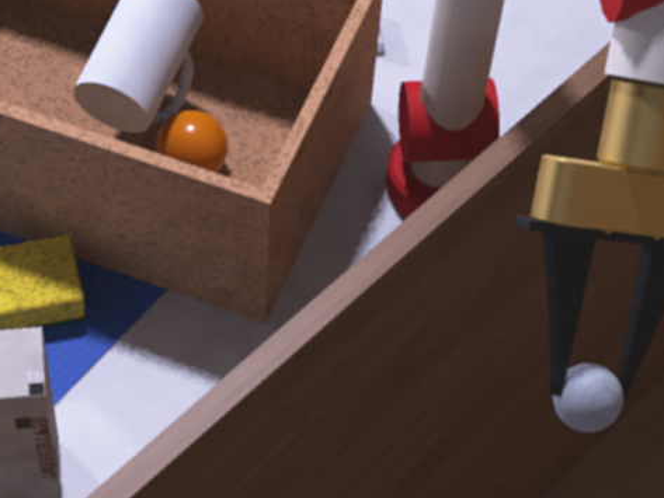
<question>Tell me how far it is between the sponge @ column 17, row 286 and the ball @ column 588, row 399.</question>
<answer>0.6 m</answer>
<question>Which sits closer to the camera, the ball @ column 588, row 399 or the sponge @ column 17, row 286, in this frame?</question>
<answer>the ball</answer>
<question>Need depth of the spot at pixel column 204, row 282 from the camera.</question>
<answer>1.5 m</answer>
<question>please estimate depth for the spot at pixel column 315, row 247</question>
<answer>1.6 m</answer>
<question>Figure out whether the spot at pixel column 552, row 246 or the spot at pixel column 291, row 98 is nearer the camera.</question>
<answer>the spot at pixel column 552, row 246</answer>
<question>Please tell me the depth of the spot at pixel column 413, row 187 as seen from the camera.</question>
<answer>1.6 m</answer>
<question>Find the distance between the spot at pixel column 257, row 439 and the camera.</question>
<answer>1.3 m</answer>
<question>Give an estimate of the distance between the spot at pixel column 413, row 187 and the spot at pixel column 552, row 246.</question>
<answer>0.5 m</answer>
